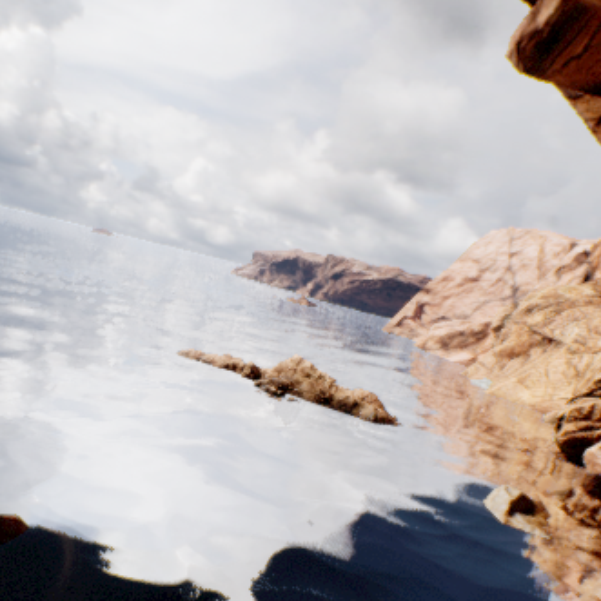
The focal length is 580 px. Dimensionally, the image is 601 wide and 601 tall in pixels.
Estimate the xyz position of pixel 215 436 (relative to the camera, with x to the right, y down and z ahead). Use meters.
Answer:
(-4.25, 6.78, 27.64)

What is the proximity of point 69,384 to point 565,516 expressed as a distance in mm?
26569

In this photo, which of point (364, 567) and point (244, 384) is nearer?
point (364, 567)

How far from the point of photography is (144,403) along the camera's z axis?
29669mm

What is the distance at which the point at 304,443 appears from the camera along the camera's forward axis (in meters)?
30.7

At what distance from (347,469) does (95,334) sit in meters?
25.1

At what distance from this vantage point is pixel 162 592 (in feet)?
45.1

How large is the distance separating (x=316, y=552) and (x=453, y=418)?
109 ft

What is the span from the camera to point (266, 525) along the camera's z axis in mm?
19501

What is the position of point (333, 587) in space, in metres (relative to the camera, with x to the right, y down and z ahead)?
(0.96, 8.64, 16.74)

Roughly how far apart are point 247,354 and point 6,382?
94.6 feet

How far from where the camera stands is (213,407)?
107 feet

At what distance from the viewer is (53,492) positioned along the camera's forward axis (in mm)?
17180

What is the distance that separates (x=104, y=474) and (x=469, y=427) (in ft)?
113

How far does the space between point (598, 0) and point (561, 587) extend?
19.4m

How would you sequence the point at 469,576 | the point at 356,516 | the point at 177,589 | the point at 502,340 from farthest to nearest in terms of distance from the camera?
the point at 502,340, the point at 356,516, the point at 469,576, the point at 177,589

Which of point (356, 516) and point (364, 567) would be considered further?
point (356, 516)

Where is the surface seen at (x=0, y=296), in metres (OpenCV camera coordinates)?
(-27.39, -0.34, 49.90)

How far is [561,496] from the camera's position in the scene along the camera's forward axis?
34.5 metres

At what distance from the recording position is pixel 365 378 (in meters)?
58.6

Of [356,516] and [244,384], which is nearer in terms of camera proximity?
[356,516]

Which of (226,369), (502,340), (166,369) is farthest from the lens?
(502,340)

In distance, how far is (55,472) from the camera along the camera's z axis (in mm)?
18638
